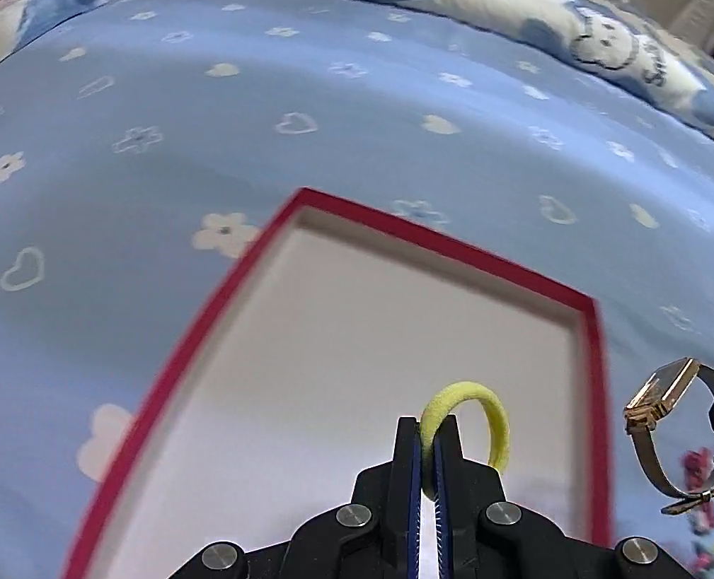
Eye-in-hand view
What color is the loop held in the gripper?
Yellow.
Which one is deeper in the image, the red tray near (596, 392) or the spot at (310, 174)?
the spot at (310, 174)
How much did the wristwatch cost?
Can't tell from the photo.
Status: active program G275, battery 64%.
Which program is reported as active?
The active program is G275.
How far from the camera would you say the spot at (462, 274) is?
281 millimeters
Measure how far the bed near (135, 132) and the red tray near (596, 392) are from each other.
408 millimeters
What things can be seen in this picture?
A black gripper holding a yellow loop, a white tray with a red rim, a wristwatch, a small pink and red item at the edge, and blue patterned bedding.
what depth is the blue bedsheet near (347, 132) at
382 millimeters
